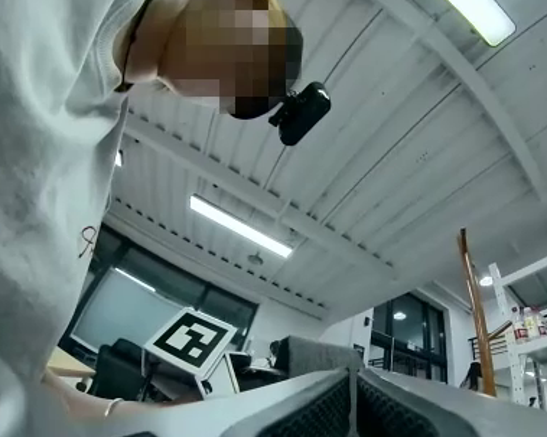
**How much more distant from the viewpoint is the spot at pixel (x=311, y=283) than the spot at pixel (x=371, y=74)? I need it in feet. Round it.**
6

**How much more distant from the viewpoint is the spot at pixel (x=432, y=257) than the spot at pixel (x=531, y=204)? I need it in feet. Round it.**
3

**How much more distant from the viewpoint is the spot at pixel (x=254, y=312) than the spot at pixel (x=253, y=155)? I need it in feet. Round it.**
5

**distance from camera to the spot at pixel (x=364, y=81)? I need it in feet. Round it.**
4

